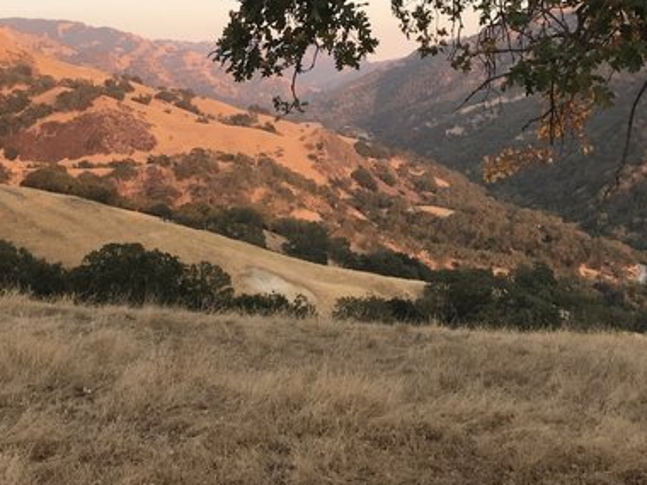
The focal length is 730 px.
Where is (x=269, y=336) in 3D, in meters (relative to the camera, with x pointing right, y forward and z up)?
(-0.79, 10.54, -1.31)

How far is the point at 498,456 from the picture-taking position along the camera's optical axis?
5730 mm

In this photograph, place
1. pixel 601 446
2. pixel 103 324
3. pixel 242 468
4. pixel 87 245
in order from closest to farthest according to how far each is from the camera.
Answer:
pixel 242 468 → pixel 601 446 → pixel 103 324 → pixel 87 245

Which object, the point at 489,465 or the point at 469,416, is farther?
the point at 469,416

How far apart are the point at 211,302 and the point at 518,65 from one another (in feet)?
73.0

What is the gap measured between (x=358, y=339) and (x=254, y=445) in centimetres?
544

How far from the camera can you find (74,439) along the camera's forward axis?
5.28 metres

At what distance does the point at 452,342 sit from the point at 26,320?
5.97m

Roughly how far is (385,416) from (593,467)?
160 cm

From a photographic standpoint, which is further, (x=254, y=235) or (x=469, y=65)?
(x=254, y=235)

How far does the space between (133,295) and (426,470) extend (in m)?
23.5

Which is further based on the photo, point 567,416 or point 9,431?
point 567,416

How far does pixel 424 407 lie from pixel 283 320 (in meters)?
5.81

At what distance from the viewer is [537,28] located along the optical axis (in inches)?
213

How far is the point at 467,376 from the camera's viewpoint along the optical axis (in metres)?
8.61

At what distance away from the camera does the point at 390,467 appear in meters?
5.38

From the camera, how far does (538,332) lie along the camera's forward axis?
14070 millimetres

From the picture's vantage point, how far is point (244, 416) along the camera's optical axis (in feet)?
20.3

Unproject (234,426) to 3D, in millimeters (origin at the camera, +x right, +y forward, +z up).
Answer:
(-719, 5856, -1428)

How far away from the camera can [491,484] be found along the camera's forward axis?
17.3 ft

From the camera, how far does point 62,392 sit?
21.2 ft

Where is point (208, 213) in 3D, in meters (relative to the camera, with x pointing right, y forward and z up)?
(-12.08, 75.33, 3.08)

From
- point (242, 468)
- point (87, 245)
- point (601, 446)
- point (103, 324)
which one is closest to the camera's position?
point (242, 468)
